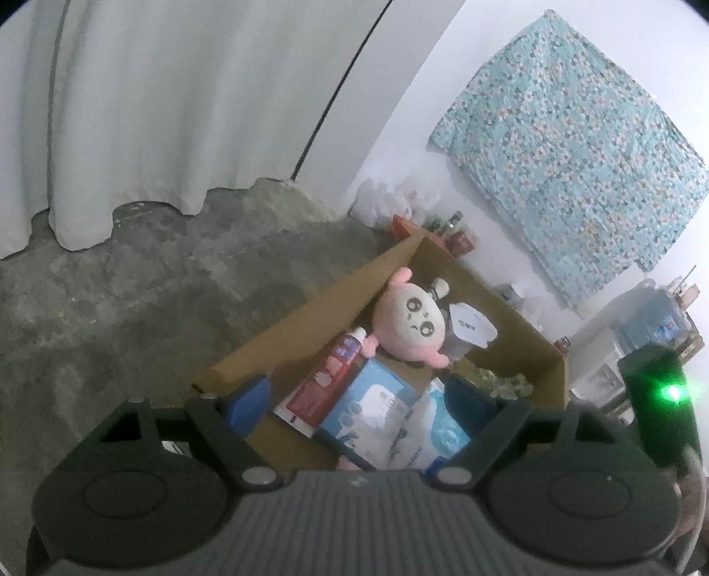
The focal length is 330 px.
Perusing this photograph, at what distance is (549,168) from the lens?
1340 mm

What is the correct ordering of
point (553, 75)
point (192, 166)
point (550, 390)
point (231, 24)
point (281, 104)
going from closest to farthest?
point (550, 390)
point (231, 24)
point (192, 166)
point (281, 104)
point (553, 75)

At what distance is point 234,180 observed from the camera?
1.113 m

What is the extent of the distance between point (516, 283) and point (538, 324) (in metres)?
0.262

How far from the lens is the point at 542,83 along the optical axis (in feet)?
3.880

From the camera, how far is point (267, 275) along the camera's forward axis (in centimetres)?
98.9

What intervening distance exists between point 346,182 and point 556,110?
1110 mm

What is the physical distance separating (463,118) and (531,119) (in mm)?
354

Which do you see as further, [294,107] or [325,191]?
[325,191]

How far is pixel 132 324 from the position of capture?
2.158 ft

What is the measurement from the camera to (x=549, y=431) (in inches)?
2.98

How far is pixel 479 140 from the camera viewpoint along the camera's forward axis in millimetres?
1465

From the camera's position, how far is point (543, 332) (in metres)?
1.545

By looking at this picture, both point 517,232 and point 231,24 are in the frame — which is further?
point 517,232

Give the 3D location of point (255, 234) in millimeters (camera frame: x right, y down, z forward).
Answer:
(-356, -207, 1094)

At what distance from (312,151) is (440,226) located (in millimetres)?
750

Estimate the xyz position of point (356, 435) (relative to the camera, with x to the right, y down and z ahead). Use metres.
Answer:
(-0.001, 0.137, 0.301)

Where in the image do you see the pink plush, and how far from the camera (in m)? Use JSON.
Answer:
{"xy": [409, 321], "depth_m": 0.390}

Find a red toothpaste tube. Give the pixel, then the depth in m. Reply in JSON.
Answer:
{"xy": [328, 377], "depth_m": 0.336}
